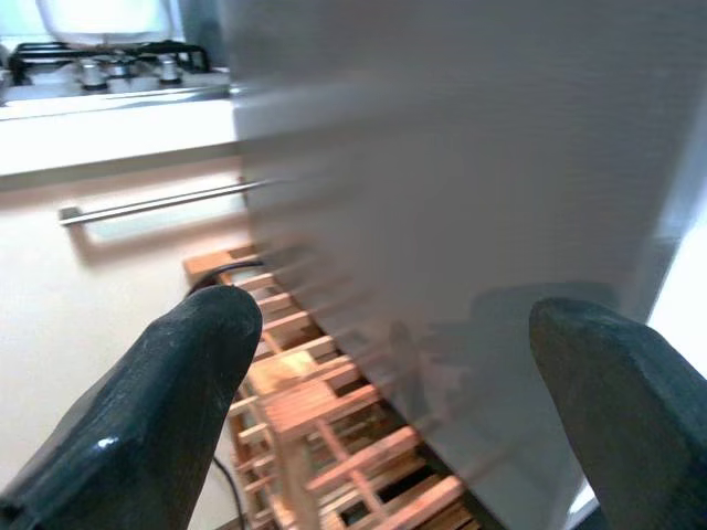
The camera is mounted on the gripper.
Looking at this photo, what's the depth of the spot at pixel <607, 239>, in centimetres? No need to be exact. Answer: approximately 15 centimetres
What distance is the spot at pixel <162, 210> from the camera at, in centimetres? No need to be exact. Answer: approximately 48 centimetres
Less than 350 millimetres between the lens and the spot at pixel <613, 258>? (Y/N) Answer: Y
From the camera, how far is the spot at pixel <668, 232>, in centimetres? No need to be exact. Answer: approximately 14 centimetres
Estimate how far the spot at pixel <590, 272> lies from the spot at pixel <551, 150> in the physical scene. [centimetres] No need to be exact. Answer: approximately 5 centimetres
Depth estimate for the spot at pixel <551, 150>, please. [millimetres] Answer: approximately 158 millimetres
